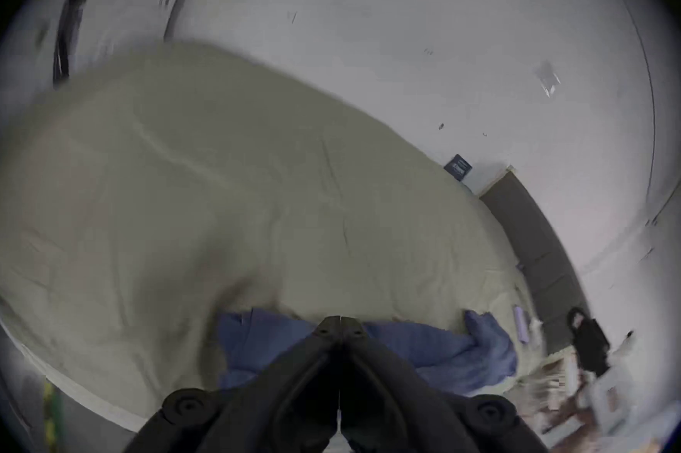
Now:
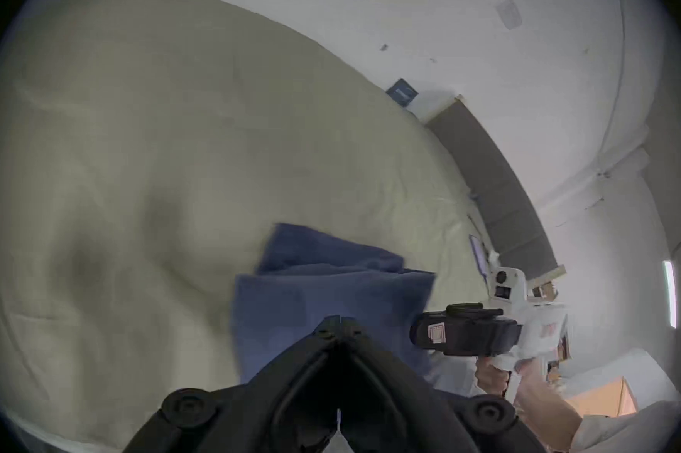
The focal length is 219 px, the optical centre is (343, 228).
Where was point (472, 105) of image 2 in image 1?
[521, 174]
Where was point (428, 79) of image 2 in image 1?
[479, 153]
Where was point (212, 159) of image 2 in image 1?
[319, 236]
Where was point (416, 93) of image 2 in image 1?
[470, 167]
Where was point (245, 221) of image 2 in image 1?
[341, 283]
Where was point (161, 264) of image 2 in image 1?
[285, 304]
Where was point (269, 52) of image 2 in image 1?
[347, 138]
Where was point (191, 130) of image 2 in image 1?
[303, 210]
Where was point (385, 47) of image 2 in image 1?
[442, 126]
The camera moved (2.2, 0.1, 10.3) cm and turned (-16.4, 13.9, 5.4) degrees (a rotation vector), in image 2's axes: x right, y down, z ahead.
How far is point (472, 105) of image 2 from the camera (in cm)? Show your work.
In image 1: (521, 174)
Lens distortion: too large to triangulate
Estimated depth ≈ 124.9 cm
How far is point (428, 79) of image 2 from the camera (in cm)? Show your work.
In image 1: (479, 153)
Lens distortion: too large to triangulate
Estimated depth ≈ 105.6 cm
